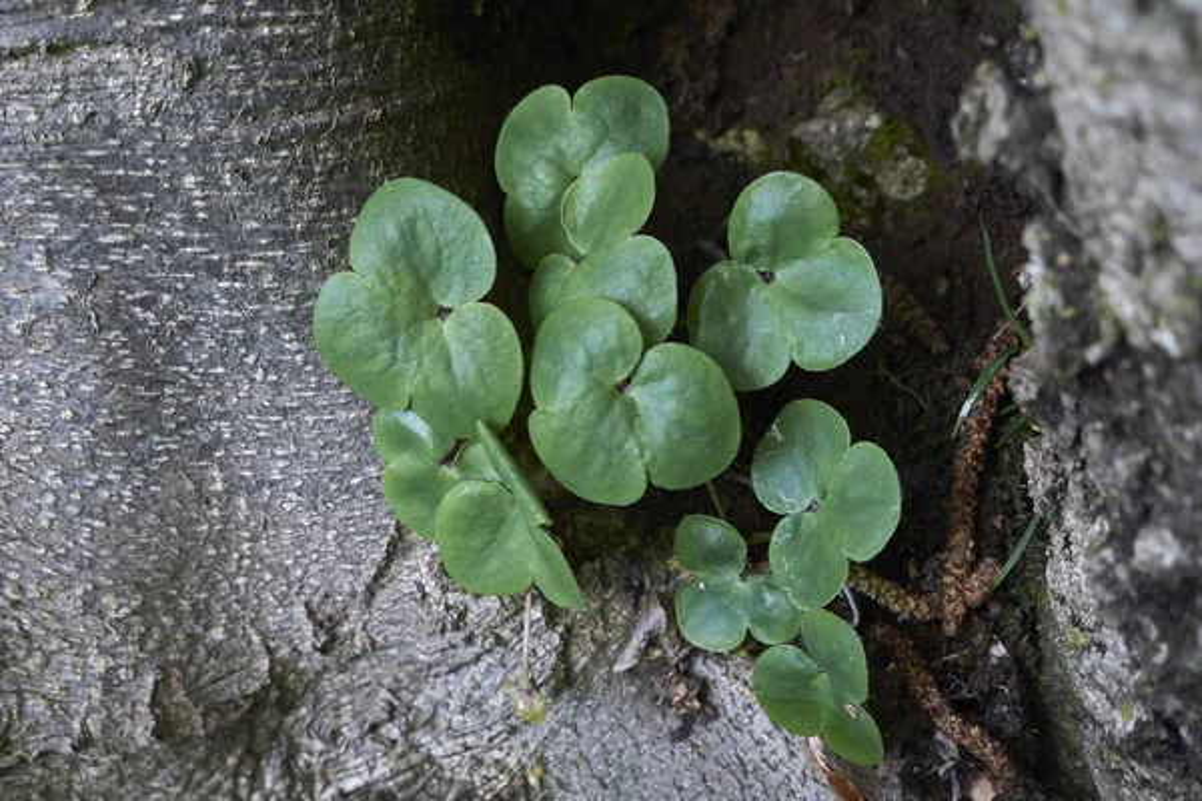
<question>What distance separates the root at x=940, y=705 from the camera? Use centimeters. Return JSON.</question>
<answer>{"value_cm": 30.3}</answer>
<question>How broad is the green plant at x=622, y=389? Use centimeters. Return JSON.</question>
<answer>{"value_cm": 14.9}</answer>
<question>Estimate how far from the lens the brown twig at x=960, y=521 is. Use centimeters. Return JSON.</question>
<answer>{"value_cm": 30.6}</answer>
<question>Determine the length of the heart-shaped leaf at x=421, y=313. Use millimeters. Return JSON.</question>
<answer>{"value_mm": 52}</answer>
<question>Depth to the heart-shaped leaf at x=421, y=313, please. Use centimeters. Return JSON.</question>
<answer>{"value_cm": 27.5}</answer>
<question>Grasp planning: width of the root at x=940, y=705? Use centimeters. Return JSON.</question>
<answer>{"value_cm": 0.5}</answer>
